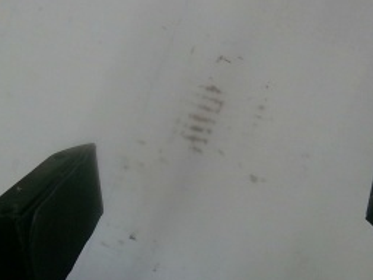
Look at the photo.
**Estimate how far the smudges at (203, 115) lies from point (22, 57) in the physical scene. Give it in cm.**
around 21.2 centimeters

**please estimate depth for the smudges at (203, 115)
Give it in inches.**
around 13.3 inches

